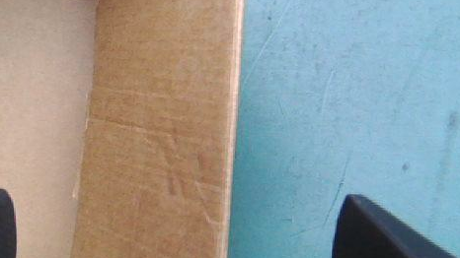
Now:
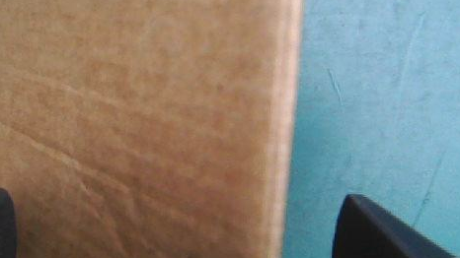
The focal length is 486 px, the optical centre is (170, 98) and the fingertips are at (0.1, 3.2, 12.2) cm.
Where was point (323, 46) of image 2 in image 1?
[275, 88]
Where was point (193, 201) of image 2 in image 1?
[199, 131]
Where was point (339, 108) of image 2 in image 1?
[285, 126]
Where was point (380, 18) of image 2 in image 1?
[308, 72]
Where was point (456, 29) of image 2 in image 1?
[352, 78]
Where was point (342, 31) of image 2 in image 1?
[285, 79]
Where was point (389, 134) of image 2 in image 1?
[316, 142]
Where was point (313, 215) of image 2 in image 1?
[272, 194]
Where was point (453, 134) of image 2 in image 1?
[355, 142]
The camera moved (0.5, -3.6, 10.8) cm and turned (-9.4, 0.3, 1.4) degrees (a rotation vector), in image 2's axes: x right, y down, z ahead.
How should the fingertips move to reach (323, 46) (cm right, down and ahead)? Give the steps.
In image 1: (275, 88)
Lens distortion: small
Without the rotation = (275, 88) rotated by (9.4, -0.3, -1.4) degrees = (273, 5)
Disparity in x = 273 - 323 = -50 px
Pixels from centre = 273 - 170 = 103 px
Depth = (focal length * move right - pixels from centre * move ahead) / disparity = (486 * 0.5 - 103 * 10.8) / (-50) = (243 - 1112.4) / (-50) = -869.4 / (-50) = 17.4 cm
Right of the camera = (x - centre x) * depth / focal length = (323 - 170) * 17.4 / 486 = 5.5 cm
Down from the camera = (y - centre y) * depth / focal length = (46 - 98) * 17.4 / 486 = -1.9 cm
From the fingertips = (right, down, depth) - fingertips = (5.5, -1.9, 17.4) - (0.1, 3.2, 12.2) = (5.4, -5.1, 5.2) cm
Would the fingertips close on that exact spot? no
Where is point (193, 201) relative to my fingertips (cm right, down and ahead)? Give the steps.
In image 1: (199, 131)
Lens distortion: small
Without the rotation = (199, 131) rotated by (9.4, -0.3, -1.4) degrees = (196, 50)
Disparity in y = 50 - 201 = -151 px
Pixels from centre = 50 - 98 = -48 px
Depth = (focal length * move down - pixels from centre * move ahead) / disparity = (486 * (-3.6) - (-48) * 10.8) / (-151) = (-1749.6 - (-518.4)) / (-151) = -1231.2 / (-151) = 8.2 cm
Right of the camera = (x - centre x) * depth / focal length = (193 - 170) * 8.2 / 486 = 0.4 cm
Down from the camera = (y - centre y) * depth / focal length = (201 - 98) * 8.2 / 486 = 1.7 cm
From the fingertips = (right, down, depth) - fingertips = (0.4, 1.7, 8.2) - (0.1, 3.2, 12.2) = (0.3, -1.5, -4.0) cm
Would the fingertips close on that exact spot? no
